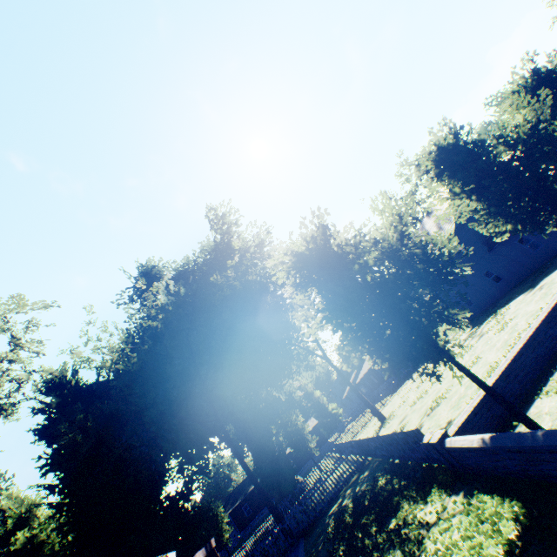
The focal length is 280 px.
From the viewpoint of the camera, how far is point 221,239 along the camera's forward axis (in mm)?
38000

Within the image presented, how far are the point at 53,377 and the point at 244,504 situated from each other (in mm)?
38034

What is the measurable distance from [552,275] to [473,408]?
1459 cm

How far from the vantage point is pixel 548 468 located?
15.0ft

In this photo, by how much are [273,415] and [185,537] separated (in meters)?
48.1

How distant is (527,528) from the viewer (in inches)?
175

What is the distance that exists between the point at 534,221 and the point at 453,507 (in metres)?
9.17

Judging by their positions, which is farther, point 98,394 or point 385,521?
point 98,394

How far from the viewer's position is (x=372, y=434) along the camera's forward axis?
2434cm

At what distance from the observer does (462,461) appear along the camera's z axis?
7.04 m

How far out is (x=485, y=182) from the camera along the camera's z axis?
8789 millimetres

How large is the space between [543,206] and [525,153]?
188cm

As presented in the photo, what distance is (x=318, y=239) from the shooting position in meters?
8.28

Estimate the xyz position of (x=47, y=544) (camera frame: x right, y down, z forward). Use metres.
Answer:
(-30.23, 34.79, 36.44)

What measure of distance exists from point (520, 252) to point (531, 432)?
962 inches

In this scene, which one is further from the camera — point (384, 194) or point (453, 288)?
point (453, 288)

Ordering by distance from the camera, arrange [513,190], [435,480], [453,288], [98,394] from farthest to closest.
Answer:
[453,288]
[98,394]
[513,190]
[435,480]

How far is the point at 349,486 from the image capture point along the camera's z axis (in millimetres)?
16188

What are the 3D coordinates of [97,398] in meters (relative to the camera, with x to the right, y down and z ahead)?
(-17.57, 11.64, 27.09)

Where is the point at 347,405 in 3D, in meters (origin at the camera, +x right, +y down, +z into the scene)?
(17.90, 32.77, 72.06)

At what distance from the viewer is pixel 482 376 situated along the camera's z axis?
11.9 m

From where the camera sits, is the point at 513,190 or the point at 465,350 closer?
the point at 513,190

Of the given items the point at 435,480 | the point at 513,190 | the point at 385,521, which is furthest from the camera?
the point at 513,190
